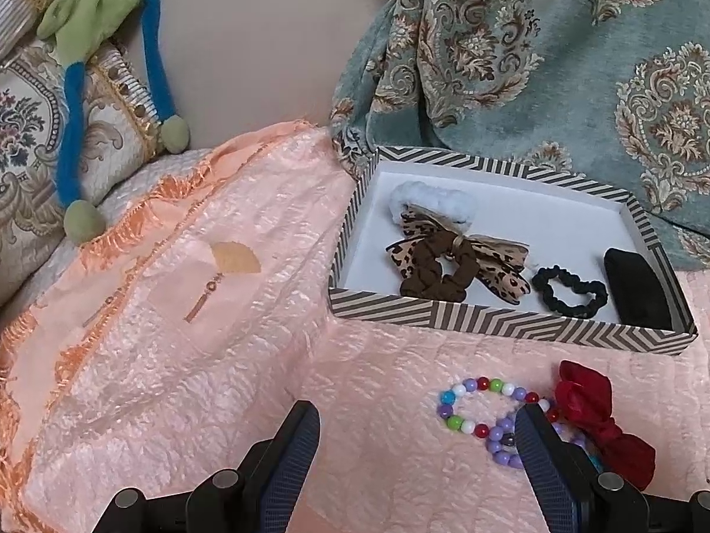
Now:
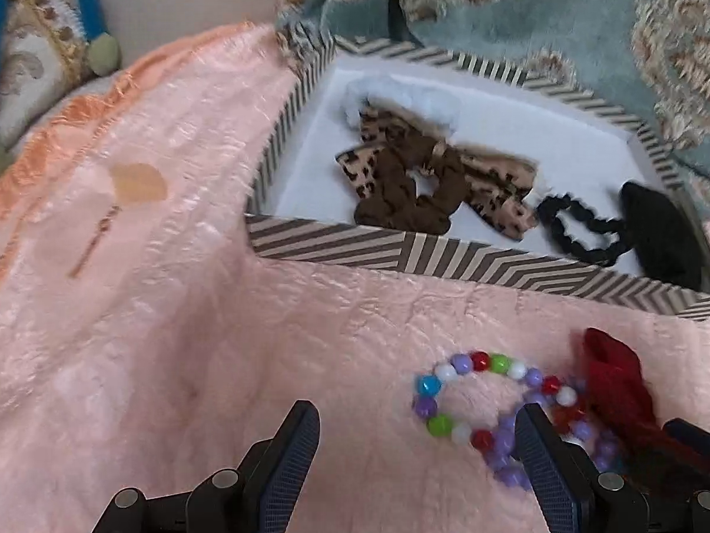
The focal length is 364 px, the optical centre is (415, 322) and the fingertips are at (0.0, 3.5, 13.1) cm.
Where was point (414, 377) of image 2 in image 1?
[439, 393]
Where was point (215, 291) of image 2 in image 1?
[308, 336]
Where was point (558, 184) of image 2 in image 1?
[552, 258]
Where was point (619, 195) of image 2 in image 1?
[603, 260]
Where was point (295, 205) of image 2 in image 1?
[359, 282]
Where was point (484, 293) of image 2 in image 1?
[489, 341]
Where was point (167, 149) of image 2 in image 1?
[256, 233]
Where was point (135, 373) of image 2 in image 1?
[257, 381]
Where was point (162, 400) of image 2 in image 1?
[275, 401]
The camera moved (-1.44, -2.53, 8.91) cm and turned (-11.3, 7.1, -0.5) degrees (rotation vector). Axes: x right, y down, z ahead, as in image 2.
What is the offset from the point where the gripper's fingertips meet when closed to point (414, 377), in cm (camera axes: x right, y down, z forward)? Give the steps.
Match in image 1: (439, 393)
Lens distortion: small
Without the rotation = (439, 393) rotated by (11.3, -7.1, 0.5) degrees = (393, 320)
Shift in y = 320 - 377 = -57 px
Pixels from centre = 320 - 322 = -2 px
Depth = (focal length * move down - pixels from centre * move ahead) / shift = (364 * (-2.53) - (-2) * 8.91) / (-57) = (-920.92 - (-17.82)) / (-57) = -903.1 / (-57) = 15.8 cm
Right of the camera = (x - centre x) * depth / focal length = (414 - 415) * 15.8 / 364 = 0.0 cm
Down from the camera = (y - centre y) * depth / focal length = (377 - 322) * 15.8 / 364 = 2.4 cm
Offset = (right, down, depth) - fingertips = (0.0, 2.4, 15.8) - (0.0, 3.5, 13.1) = (0.0, -1.1, 2.7) cm
Between the fingers? no
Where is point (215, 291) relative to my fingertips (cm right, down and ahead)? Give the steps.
Match in image 1: (308, 336)
Lens distortion: too large to triangulate
Estimated depth ≈ 15.2 cm
Right of the camera ≈ -9.4 cm
Down from the camera ≈ -1.5 cm
Offset = (right, down, depth) - fingertips = (-9.4, -1.5, 15.2) - (0.0, 3.5, 13.1) = (-9.4, -5.0, 2.1) cm
Between the fingers? no
